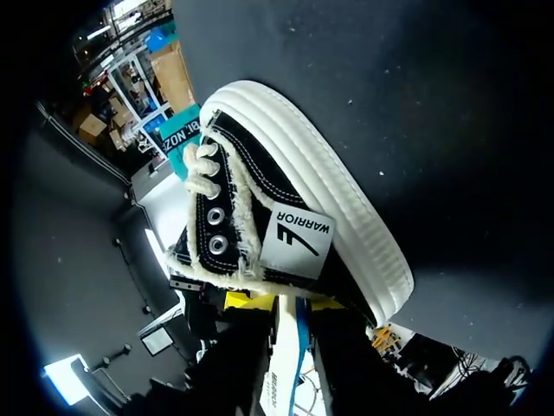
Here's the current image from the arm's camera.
foreground pick, the spot at (x=183, y=166) vs the shoe near (x=286, y=217)	shoe near (x=286, y=217)
the insole near (x=286, y=368) camera range (centimeters)	10.0
sensor-to-spot at (x=156, y=125) distance (centimeters)	195.5
estimated depth of the spot at (x=204, y=196) (centimeters)	11.0
the spot at (x=215, y=260) / the spot at (x=204, y=196) distance (centimeters)	4.3
